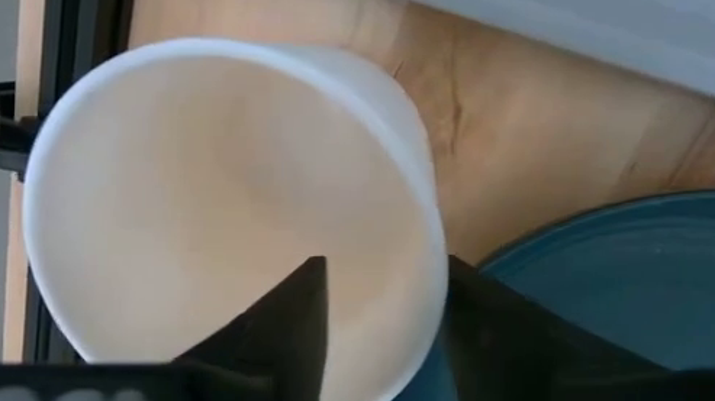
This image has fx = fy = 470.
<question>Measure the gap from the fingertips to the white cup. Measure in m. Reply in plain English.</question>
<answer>0.062 m in a straight line.</answer>
